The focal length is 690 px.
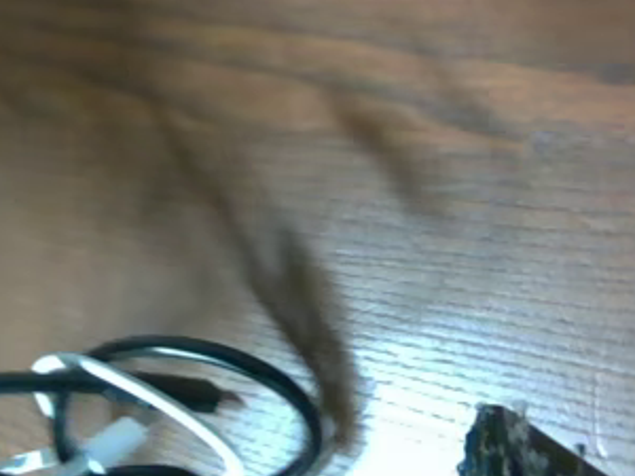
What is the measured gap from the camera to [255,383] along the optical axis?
0.24 meters

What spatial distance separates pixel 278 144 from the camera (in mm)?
229

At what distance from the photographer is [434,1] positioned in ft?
0.68

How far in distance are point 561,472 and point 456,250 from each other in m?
0.13

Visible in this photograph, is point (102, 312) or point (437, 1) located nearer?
point (437, 1)

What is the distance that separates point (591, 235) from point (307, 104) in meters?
0.09

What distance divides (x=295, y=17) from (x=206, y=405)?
0.14 metres

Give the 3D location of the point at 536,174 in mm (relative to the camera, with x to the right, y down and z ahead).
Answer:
(60, -18, 202)

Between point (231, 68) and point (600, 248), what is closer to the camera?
point (600, 248)

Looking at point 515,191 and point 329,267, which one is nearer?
point 515,191

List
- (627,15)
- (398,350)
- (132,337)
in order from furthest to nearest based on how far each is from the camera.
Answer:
(132,337) > (398,350) > (627,15)

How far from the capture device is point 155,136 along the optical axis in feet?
0.81

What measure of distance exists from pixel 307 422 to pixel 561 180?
11.1 cm

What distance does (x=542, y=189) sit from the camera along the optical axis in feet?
0.66

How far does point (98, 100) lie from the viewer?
254 mm

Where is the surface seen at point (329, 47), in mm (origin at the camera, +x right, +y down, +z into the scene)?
(3, -60, 219)

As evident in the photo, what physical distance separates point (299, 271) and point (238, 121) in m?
0.06

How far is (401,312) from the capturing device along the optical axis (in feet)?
0.72

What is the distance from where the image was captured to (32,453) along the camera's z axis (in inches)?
11.28

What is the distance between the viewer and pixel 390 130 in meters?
0.21

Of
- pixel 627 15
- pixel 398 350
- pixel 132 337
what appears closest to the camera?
pixel 627 15

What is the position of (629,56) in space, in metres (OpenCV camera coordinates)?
(0.079, -0.047, 0.191)

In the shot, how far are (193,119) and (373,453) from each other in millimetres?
129
